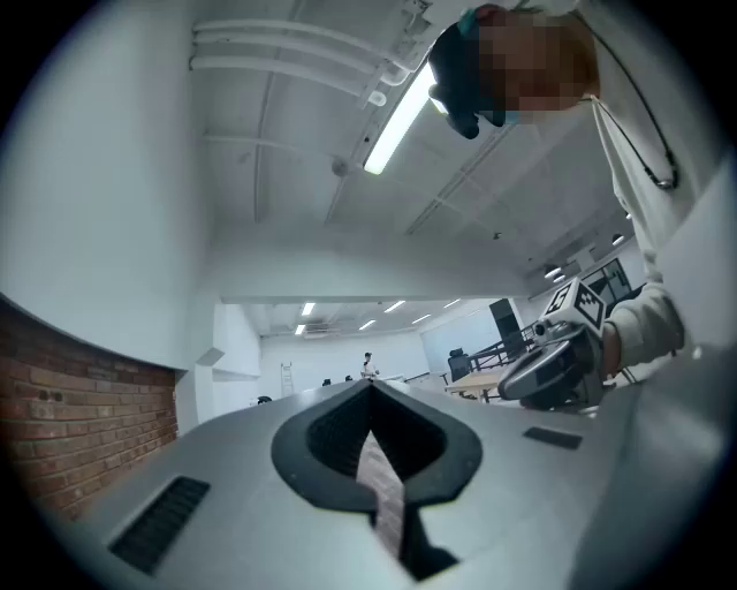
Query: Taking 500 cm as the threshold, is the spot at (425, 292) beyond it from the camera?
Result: no
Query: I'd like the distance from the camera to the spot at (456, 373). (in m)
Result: Looks like 3.47 m.
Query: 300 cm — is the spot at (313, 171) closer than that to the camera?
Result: yes
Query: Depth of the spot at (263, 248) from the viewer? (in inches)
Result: That's 75 in.
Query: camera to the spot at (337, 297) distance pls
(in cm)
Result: Roughly 213 cm.
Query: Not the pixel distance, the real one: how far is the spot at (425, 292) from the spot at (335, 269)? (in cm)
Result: Close to 154 cm.
